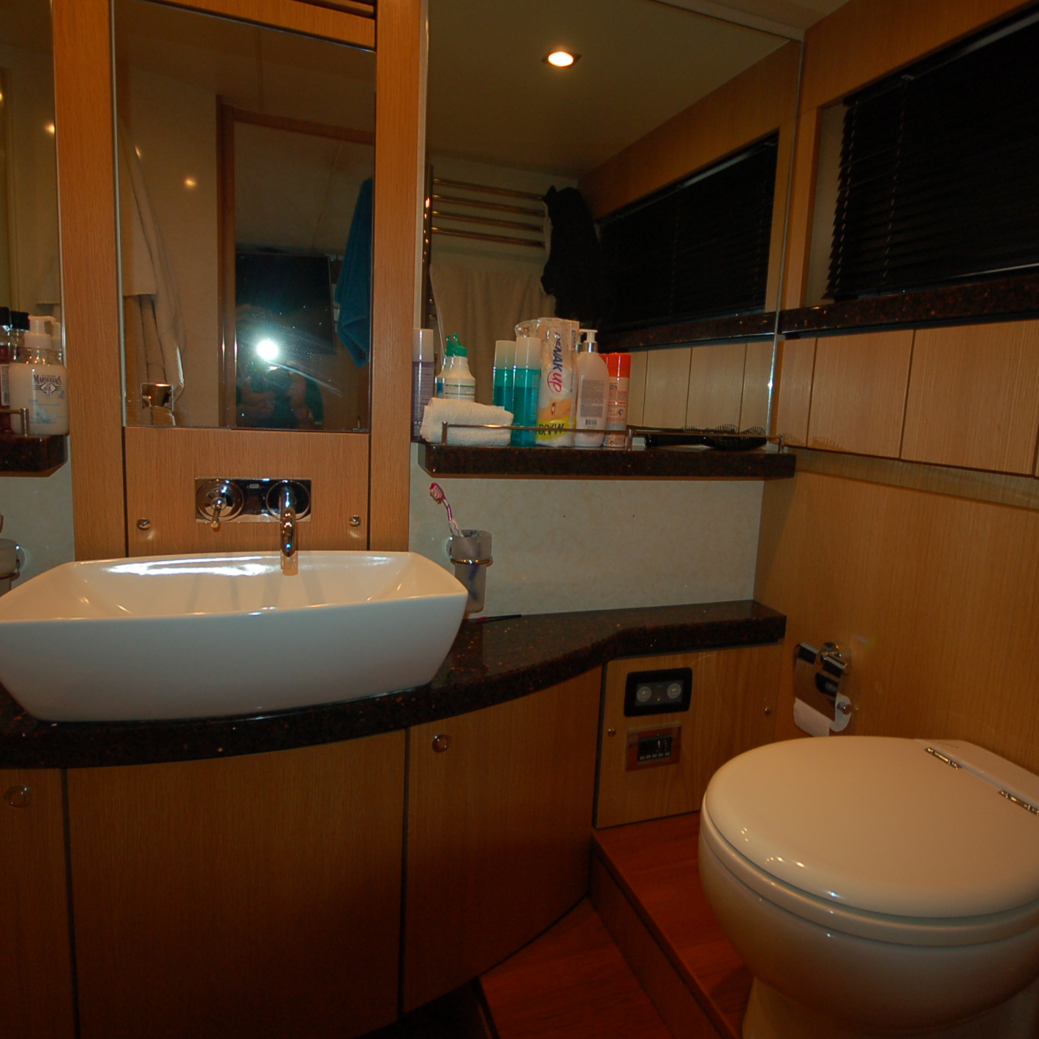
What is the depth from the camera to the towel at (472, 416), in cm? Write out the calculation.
Edge pixels: (423, 414), (511, 424)
Physical size across the line of sight ≈ 14.8 cm
Size in the image = sqrt((511 - 423)^2 + (424 - 414)^2) = 89 px
Focal length ≈ 690 px
Distance = focal length * physical size / size in the image = 690 * 14.8 / 89 = 114.7 cm
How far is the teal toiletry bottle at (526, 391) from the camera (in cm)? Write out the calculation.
Edge pixels: (529, 337), (524, 446)
Physical size across the line of sight ≈ 18.7 cm
Size in the image = sqrt((529 - 524)^2 + (446 - 337)^2) = 109 px
Distance = focal length * physical size / size in the image = 690 * 18.7 / 109 = 118.4 cm
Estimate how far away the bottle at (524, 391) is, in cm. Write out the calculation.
Edge pixels: (529, 337), (524, 446)
Physical size across the line of sight ≈ 18.7 cm
Size in the image = sqrt((529 - 524)^2 + (446 - 337)^2) = 109 px
Distance = focal length * physical size / size in the image = 690 * 18.7 / 109 = 118.4 cm
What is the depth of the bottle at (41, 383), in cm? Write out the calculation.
Edge pixels: (35, 317), (39, 435)
Physical size across the line of sight ≈ 16.0 cm
Size in the image = sqrt((39 - 35)^2 + (435 - 317)^2) = 118 px
Distance = focal length * physical size / size in the image = 690 * 16.0 / 118 = 93.6 cm
